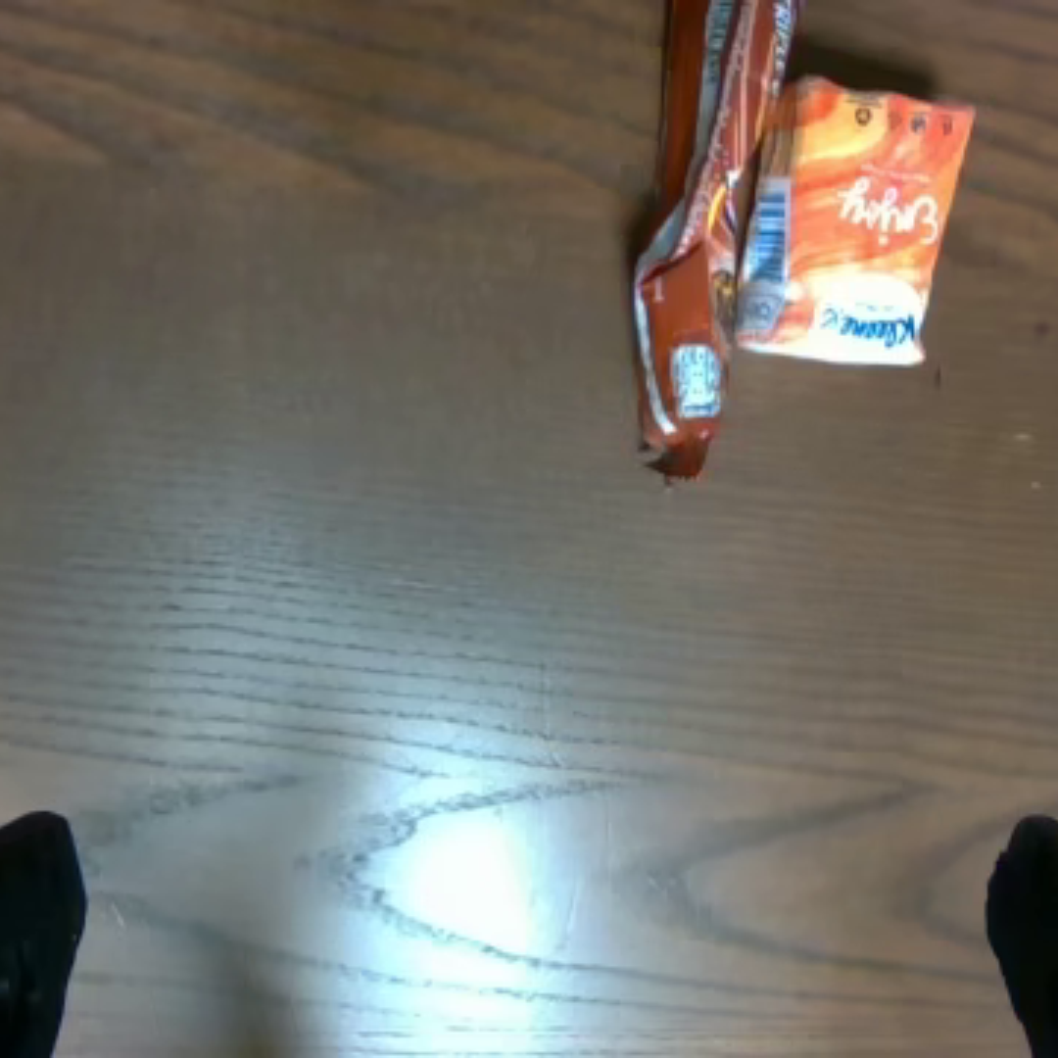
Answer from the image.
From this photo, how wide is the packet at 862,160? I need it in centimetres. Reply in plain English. To grasp the packet at 862,160, the gripper must open about 5.3 cm.
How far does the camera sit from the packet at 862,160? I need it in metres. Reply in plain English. The distance from the camera to the packet at 862,160 is 0.257 m.
